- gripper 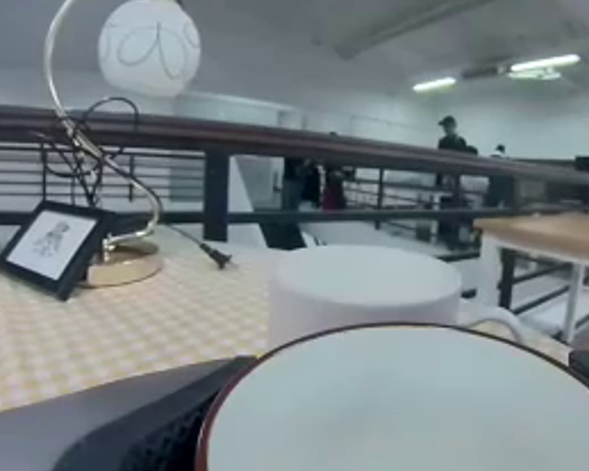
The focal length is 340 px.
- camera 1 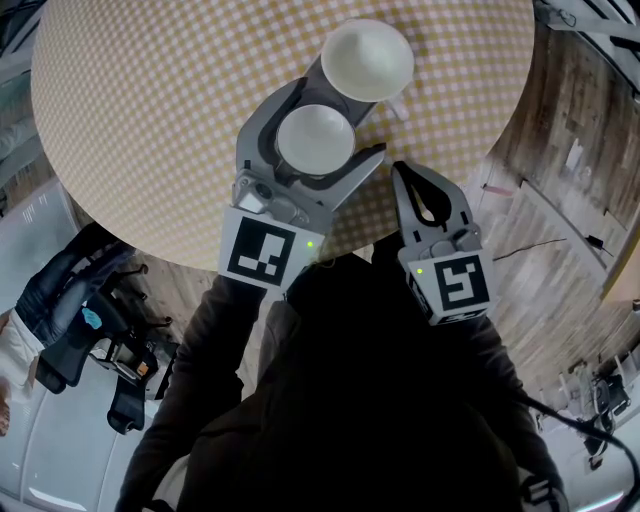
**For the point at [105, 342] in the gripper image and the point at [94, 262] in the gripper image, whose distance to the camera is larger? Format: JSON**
{"value": "point at [94, 262] in the gripper image"}

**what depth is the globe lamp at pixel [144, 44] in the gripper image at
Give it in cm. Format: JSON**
{"value_cm": 37.4}

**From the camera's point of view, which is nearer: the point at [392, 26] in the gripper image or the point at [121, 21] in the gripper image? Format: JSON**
{"value": "point at [121, 21] in the gripper image"}

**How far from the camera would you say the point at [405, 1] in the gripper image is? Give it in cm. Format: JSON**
{"value_cm": 327.0}

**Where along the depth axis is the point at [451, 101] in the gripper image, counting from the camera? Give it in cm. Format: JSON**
{"value_cm": 506.3}

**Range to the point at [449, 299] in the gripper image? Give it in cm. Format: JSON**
{"value_cm": 12.1}

